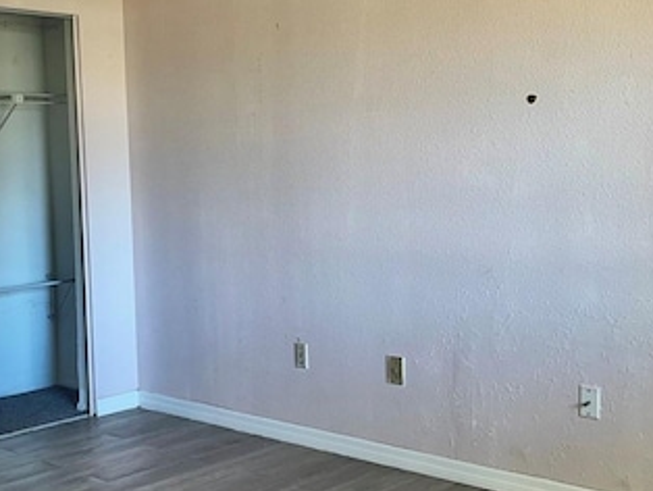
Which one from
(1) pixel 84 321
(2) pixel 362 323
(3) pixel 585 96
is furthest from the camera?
(1) pixel 84 321

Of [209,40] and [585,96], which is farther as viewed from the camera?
[209,40]

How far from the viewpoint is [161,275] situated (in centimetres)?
483

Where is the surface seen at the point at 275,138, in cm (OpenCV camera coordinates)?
(-23, -49, 427)

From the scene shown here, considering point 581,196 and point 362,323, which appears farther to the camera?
point 362,323

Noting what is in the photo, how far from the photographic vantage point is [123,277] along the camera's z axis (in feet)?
16.1

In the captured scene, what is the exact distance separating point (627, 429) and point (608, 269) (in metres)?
0.55

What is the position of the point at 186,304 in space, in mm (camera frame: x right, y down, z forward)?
(-713, 300, 4742)

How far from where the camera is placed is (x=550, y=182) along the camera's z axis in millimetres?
3480

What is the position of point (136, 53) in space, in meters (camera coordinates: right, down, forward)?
(-0.99, -1.00, 4.80)

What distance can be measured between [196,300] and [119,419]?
2.41 feet

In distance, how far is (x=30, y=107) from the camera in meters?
5.16

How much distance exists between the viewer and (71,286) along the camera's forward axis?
528 centimetres

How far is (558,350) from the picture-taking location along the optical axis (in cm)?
353

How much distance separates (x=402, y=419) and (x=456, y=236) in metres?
0.81

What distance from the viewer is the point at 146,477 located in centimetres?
387

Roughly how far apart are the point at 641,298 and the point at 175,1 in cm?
260

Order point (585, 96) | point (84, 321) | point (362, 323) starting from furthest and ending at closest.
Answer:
point (84, 321) → point (362, 323) → point (585, 96)

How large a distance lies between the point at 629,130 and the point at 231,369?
219 cm

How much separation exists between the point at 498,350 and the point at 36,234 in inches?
111

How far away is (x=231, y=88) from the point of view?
441cm

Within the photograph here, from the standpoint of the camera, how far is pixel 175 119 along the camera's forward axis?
466 centimetres
